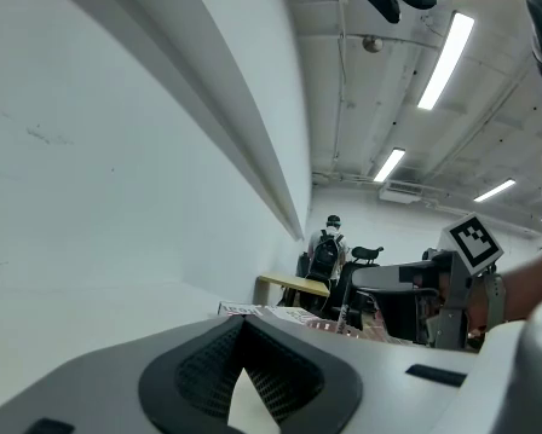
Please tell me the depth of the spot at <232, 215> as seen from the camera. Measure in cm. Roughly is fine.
Around 98 cm
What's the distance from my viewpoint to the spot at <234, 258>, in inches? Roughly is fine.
Around 42 in
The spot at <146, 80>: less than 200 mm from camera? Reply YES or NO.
NO
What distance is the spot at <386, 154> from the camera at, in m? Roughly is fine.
Around 3.69 m
